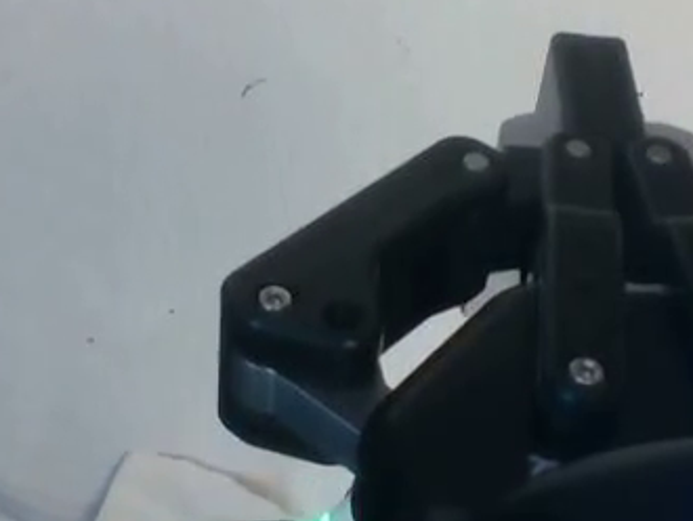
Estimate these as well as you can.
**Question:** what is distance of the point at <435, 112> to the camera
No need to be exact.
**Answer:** About 26 inches.

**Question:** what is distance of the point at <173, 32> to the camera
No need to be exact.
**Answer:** About 25 inches.

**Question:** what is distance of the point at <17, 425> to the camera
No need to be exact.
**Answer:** About 33 inches.

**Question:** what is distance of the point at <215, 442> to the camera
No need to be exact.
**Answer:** About 33 inches.

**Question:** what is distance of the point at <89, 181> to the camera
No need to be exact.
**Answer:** About 27 inches.

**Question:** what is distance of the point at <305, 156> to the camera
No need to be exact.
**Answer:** About 27 inches.

